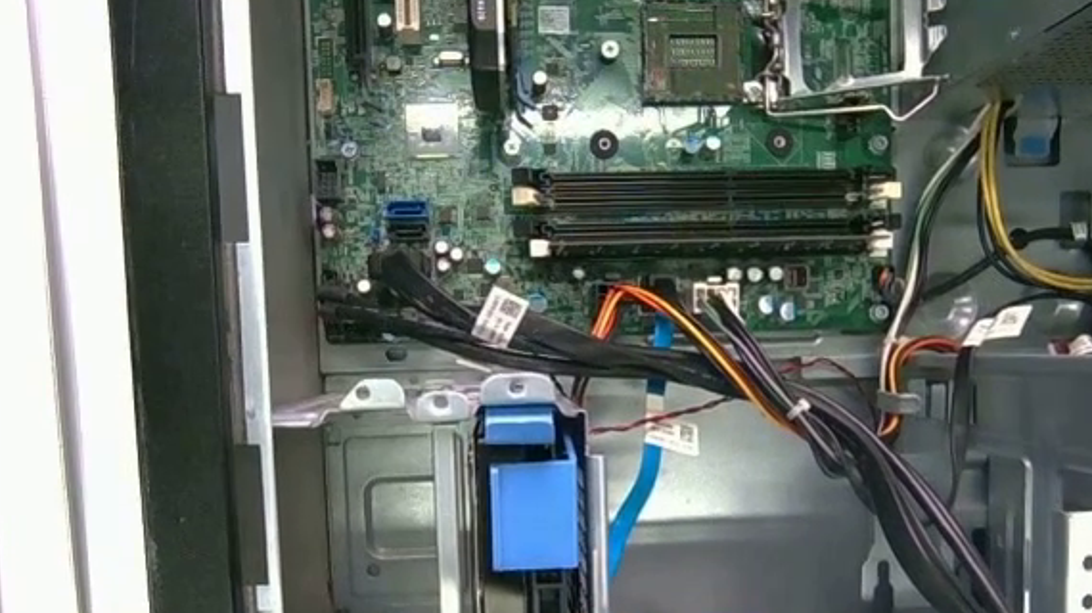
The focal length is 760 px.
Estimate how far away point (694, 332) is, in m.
0.28
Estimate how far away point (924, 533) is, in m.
0.24
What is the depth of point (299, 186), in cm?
28.9
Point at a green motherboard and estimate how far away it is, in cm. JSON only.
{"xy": [631, 48], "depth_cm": 31.8}
